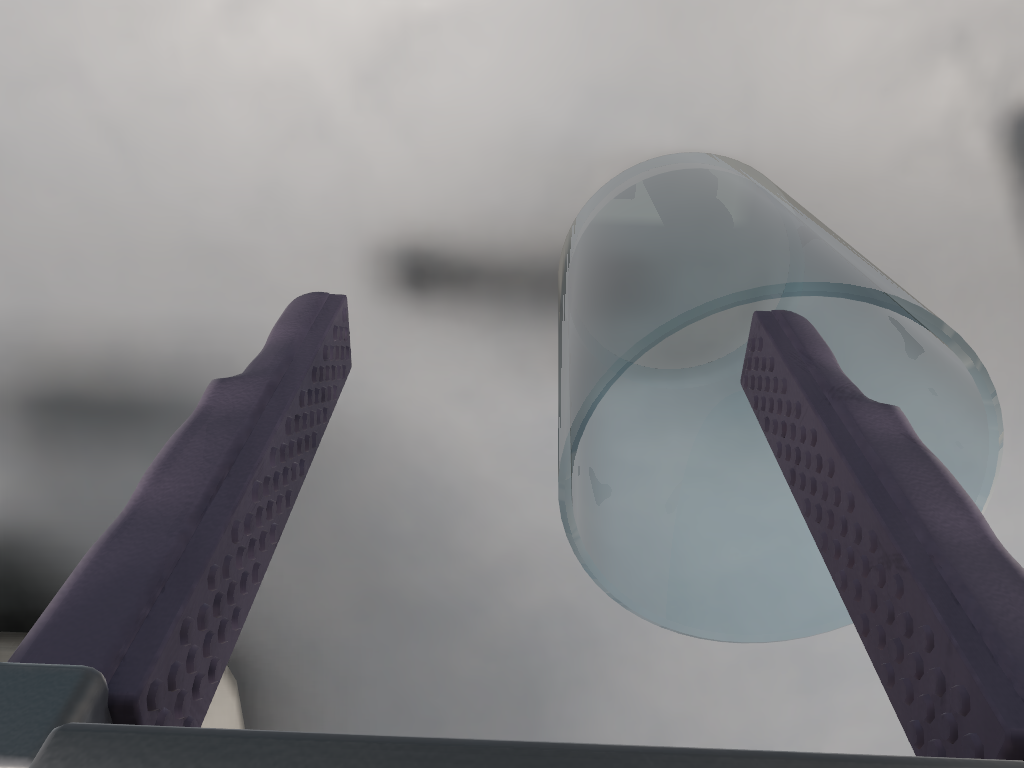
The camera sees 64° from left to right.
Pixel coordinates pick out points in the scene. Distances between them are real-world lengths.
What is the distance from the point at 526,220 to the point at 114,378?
0.391 ft

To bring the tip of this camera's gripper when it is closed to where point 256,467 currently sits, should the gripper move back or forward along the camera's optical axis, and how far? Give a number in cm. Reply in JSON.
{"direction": "back", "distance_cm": 5.8}

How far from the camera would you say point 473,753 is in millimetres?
60

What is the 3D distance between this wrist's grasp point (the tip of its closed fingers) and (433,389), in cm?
6.0

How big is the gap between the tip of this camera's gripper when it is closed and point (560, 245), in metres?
0.041

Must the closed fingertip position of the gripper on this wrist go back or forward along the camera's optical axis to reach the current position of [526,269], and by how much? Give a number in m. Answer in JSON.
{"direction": "forward", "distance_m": 0.035}

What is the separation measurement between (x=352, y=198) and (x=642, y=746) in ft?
0.522

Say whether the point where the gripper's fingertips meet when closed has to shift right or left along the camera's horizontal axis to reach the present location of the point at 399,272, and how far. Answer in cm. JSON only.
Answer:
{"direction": "left", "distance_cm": 3.5}

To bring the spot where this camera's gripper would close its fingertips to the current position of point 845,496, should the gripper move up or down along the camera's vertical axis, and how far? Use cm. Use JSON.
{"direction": "down", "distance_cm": 2.5}

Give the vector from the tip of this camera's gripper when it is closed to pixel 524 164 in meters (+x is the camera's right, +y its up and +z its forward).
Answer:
(-0.004, 0.042, 0.023)

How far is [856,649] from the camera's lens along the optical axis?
26.3 centimetres

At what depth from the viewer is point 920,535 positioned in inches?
3.97

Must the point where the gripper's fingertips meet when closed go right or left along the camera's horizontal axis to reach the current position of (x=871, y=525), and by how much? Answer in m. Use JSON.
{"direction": "right", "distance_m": 0.040}

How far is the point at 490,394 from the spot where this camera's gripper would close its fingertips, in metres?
0.056

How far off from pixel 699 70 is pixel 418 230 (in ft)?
0.243

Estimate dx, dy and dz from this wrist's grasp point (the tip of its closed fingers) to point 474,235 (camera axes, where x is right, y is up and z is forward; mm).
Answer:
(-17, 27, 31)

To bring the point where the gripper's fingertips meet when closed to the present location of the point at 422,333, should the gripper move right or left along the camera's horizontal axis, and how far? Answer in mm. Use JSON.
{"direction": "left", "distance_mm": 31}

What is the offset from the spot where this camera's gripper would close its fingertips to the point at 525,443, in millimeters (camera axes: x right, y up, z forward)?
(-4, -26, 60)

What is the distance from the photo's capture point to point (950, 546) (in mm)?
99

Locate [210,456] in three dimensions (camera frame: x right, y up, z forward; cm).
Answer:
(-4.1, -1.0, 11.0)
